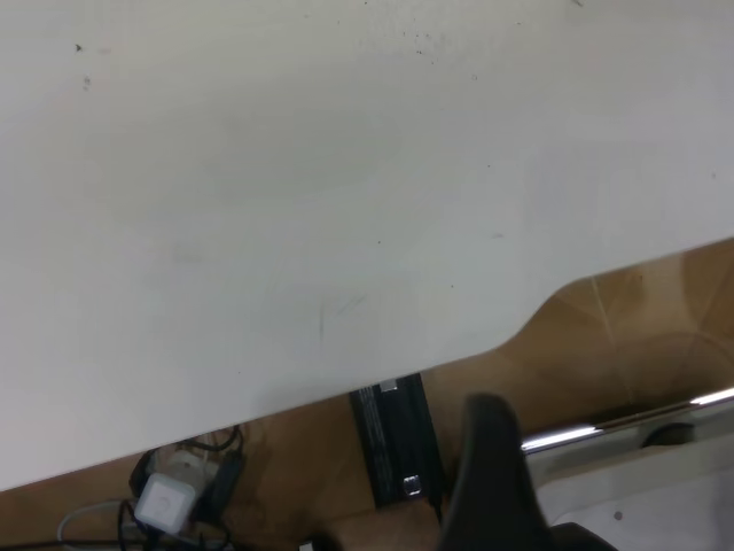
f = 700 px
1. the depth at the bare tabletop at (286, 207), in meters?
0.399m.
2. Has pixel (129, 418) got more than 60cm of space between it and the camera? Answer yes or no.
no
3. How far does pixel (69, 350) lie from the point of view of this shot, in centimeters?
Looks like 39.2cm.
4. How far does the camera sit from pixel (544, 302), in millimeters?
Approximately 400mm.
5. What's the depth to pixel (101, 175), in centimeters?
Roughly 40.0cm.
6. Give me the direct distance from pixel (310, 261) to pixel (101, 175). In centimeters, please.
Roughly 12.7cm.
